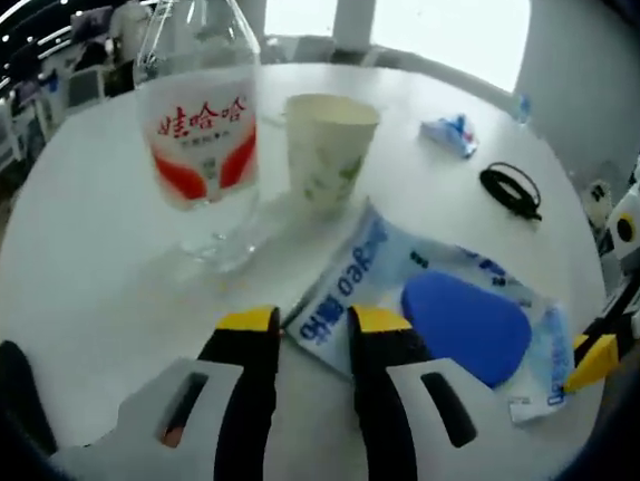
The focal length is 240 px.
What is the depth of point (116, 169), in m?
0.207
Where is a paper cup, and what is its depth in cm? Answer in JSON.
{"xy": [330, 128], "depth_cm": 13.3}
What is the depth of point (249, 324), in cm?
9.0
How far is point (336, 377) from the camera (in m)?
0.095
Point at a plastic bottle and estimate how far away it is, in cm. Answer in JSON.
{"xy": [196, 67], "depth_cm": 6.5}
